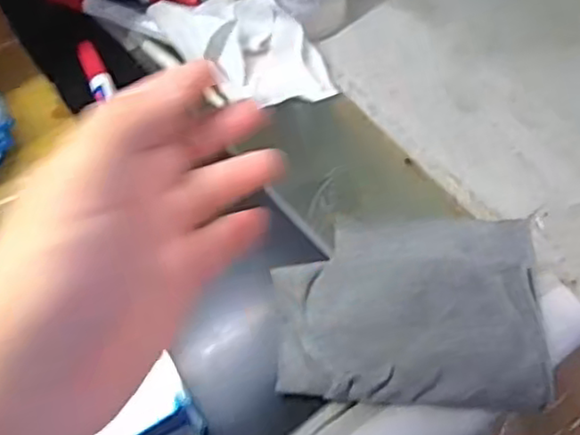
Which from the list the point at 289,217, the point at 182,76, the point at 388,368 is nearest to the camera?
the point at 182,76

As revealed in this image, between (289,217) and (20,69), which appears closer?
(289,217)

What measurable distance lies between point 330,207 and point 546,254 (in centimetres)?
15.0

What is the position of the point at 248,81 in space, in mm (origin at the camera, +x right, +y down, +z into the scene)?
(-33, -108, 523)

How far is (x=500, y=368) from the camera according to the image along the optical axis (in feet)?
1.288

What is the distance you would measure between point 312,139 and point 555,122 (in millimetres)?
184

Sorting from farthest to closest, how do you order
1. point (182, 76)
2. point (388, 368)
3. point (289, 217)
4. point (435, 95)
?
point (435, 95) → point (289, 217) → point (388, 368) → point (182, 76)

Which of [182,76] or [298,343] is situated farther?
[298,343]

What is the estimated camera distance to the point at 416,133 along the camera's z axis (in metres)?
0.502

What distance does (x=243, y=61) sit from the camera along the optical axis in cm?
52.4

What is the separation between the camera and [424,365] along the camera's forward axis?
394 mm

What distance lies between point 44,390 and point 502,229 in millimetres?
333

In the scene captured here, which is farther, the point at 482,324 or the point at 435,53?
the point at 435,53

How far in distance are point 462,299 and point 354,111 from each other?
175 millimetres

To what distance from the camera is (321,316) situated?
414 mm

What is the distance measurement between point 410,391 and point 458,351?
0.127ft

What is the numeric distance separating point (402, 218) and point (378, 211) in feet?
0.058

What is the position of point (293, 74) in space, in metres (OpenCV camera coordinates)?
(0.003, -0.113, 0.522)

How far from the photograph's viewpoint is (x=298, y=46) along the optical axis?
0.523 m

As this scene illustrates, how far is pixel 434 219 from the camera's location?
462 mm

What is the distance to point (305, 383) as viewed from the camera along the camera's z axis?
391 millimetres

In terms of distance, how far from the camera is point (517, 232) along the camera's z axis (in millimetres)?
447

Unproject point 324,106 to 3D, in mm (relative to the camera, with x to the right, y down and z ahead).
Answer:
(27, -87, 515)
